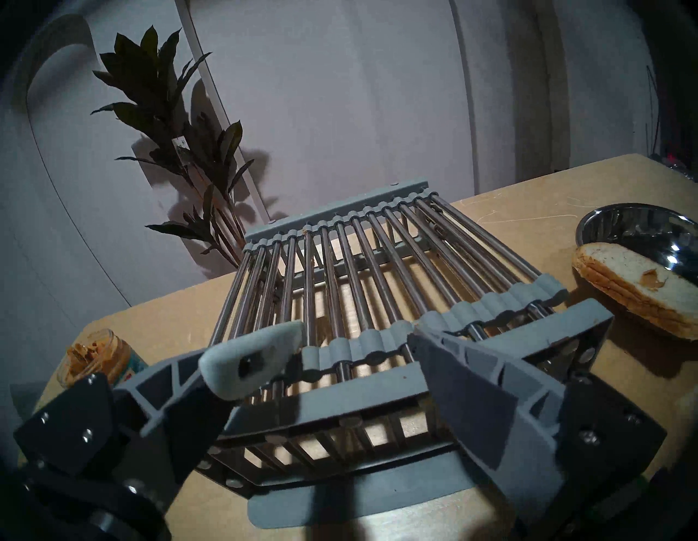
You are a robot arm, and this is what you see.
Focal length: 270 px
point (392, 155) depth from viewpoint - 1.459 metres
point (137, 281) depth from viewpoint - 1.765 metres
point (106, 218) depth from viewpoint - 1.502 metres
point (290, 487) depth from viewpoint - 0.155 metres
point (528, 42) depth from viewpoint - 1.327 metres
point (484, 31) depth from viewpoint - 1.295 metres
